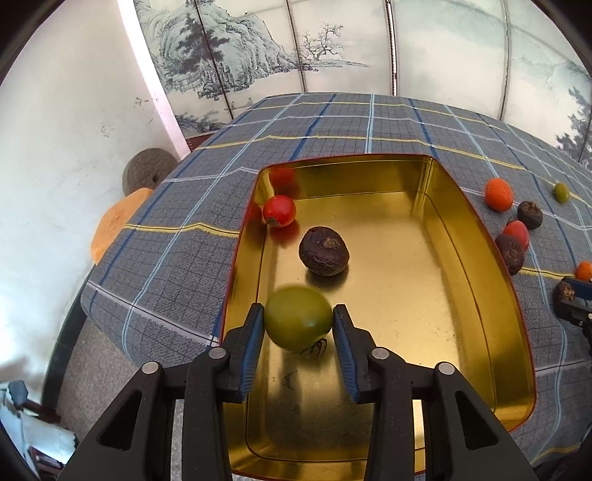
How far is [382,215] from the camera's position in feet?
0.689

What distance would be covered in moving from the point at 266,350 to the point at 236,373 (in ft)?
0.291

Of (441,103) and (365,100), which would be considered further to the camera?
(441,103)

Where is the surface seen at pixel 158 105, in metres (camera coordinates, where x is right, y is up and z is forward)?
(-1.000, 1.050, 1.173)

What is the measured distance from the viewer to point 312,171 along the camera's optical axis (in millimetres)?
210

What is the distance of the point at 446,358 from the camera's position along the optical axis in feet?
0.394

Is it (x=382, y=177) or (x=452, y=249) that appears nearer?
(x=452, y=249)

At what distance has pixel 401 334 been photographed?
5.52 inches

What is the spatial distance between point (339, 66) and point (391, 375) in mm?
1111

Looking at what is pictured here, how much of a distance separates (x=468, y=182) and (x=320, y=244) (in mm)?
228

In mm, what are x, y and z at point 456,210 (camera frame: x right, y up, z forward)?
(136, 34, 158)

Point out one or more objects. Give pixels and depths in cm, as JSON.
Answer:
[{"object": "gold-lined toffee tin", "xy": [481, 237], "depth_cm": 12.5}, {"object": "wrinkled dark brown fruit", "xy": [324, 251], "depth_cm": 16.4}]

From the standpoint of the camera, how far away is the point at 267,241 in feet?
0.699

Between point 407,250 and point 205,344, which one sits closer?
point 205,344

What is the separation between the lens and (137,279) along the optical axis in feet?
0.693

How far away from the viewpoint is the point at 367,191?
228mm

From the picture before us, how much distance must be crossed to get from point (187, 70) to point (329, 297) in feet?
5.109

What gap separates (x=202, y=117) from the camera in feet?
4.105
